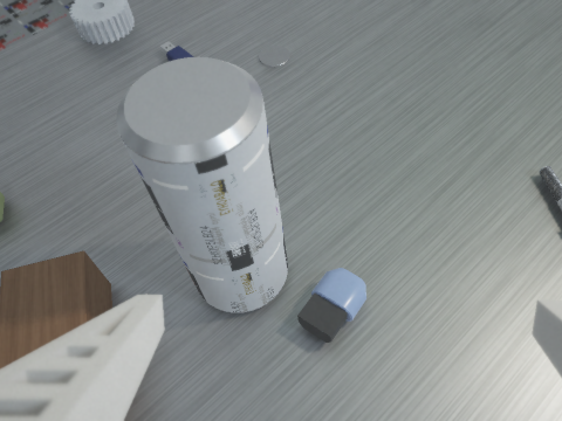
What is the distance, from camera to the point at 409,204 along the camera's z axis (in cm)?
31.2

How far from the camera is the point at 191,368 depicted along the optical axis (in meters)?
0.266

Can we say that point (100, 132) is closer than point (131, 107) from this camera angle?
No

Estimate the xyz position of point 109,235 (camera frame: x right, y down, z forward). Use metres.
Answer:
(-0.104, 0.015, 0.317)

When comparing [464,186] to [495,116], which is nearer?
[464,186]

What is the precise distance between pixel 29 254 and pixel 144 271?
0.237 feet

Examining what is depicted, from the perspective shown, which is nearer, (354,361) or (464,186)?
(354,361)

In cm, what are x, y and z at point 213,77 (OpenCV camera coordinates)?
(-2.5, -4.9, 19.0)

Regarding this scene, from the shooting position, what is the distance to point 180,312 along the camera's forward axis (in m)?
0.284

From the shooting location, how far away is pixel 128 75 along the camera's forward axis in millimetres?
400

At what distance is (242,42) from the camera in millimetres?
413

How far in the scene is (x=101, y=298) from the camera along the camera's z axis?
0.897ft

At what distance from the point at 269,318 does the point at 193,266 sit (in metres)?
0.060

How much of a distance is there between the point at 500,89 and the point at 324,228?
0.574 ft

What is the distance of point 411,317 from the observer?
270mm

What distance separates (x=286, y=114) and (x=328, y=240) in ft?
0.358

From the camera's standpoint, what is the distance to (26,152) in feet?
1.188
